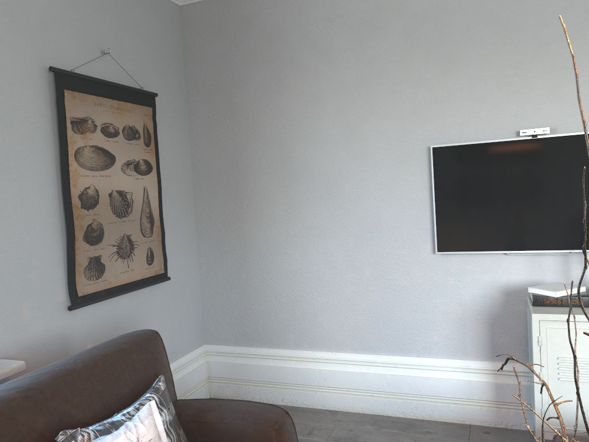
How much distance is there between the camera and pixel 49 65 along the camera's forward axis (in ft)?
7.83

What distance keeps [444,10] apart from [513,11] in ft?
1.15

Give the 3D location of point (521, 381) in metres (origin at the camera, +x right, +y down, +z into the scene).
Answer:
(1.23, 0.89, 2.77)

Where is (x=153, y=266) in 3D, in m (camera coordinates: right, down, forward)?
(-0.82, 0.28, 2.98)

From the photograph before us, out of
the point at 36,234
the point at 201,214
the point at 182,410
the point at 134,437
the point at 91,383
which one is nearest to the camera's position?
the point at 134,437

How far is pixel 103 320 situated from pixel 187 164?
3.98ft

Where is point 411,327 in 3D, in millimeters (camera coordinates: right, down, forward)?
(687, 646, 2994)

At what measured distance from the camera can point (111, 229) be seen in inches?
105

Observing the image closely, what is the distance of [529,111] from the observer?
2686mm

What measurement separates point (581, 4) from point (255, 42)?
1814 millimetres

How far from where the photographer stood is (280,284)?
10.8 ft

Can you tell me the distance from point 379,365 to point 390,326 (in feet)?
0.81

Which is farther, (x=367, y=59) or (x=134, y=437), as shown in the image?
(x=367, y=59)

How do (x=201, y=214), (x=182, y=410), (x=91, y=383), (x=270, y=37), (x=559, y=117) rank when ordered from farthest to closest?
(x=201, y=214) > (x=270, y=37) > (x=559, y=117) > (x=182, y=410) > (x=91, y=383)

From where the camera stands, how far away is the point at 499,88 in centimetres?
273

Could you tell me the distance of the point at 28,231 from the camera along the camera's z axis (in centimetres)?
224

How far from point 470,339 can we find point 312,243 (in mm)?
1071

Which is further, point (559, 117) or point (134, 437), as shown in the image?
point (559, 117)

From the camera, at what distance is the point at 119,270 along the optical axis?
2726 millimetres

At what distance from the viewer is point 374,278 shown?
3.05 m

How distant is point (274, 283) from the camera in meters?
3.30

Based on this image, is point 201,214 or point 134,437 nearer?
point 134,437

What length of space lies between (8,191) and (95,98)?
68 cm
